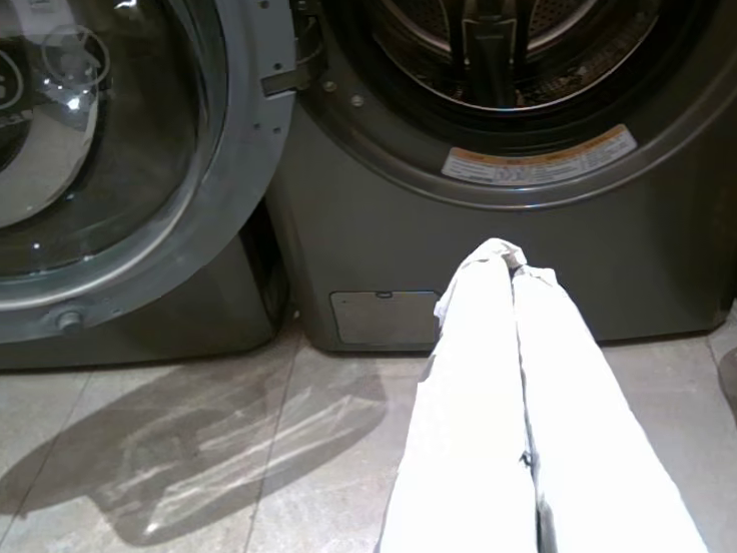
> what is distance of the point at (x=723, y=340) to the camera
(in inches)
37.2 in
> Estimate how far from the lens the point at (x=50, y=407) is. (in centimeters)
105.4 cm
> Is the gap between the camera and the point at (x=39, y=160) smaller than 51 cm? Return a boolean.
False
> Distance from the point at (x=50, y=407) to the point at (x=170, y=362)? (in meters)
0.185 m
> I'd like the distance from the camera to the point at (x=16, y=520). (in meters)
0.907 m
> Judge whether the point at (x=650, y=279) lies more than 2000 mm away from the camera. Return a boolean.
False
